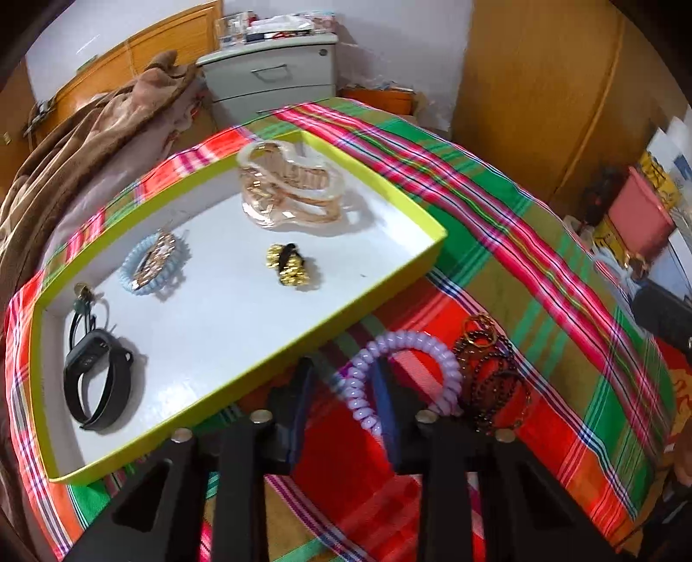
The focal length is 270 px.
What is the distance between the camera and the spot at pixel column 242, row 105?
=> around 23.9 in
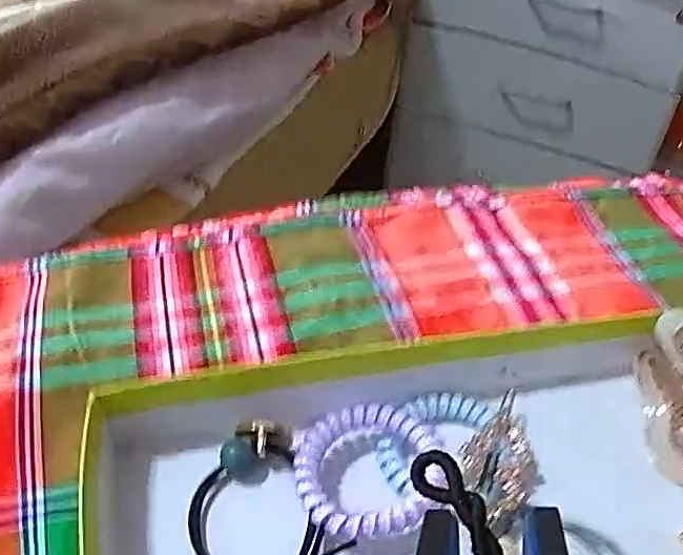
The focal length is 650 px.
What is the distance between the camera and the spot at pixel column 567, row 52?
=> around 31.3 in
